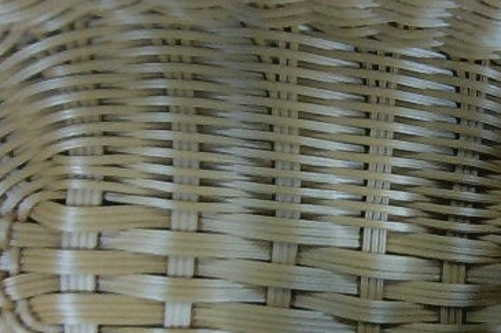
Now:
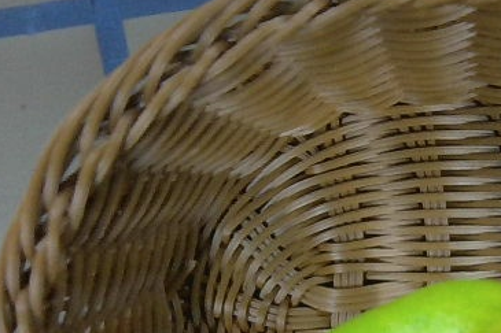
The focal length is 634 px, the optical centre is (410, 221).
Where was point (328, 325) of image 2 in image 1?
[59, 245]
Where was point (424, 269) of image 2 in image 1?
[170, 195]
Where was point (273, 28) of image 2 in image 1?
out of view
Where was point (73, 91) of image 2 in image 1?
out of view
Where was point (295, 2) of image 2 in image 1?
out of view
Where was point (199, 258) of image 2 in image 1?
out of view
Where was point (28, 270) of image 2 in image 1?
out of view
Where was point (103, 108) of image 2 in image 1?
out of view
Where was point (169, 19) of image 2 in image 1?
out of view
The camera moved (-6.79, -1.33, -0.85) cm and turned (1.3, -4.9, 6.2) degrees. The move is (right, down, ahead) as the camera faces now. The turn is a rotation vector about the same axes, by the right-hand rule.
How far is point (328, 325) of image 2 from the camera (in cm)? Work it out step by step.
Match in image 1: (59, 245)
Lens distortion: small
Corrected for the turn = (59, 245) rotated by (-1.3, 4.9, -6.2) degrees = (131, 292)
Shift in x = 131 - 328 = -197 px
Pixels from centre = 131 - 410 = -279 px
Depth = (focal length * move right - pixels from centre * move ahead) / shift = (634 * (-6.79) - (-279) * (-0.85)) / (-197) = (-4304.86 - 237.15) / (-197) = -4542.01 / (-197) = 23.1 cm
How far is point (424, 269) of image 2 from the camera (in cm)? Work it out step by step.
Match in image 1: (170, 195)
Lens distortion: small
Corrected for the turn = (170, 195) rotated by (-1.3, 4.9, -6.2) degrees = (230, 232)
Shift in x = 230 - 424 = -194 px
Pixels from centre = 230 - 410 = -180 px
Depth = (focal length * move right - pixels from centre * move ahead) / shift = (634 * (-6.79) - (-180) * (-0.85)) / (-194) = (-4304.86 - 153) / (-194) = -4457.86 / (-194) = 23.0 cm
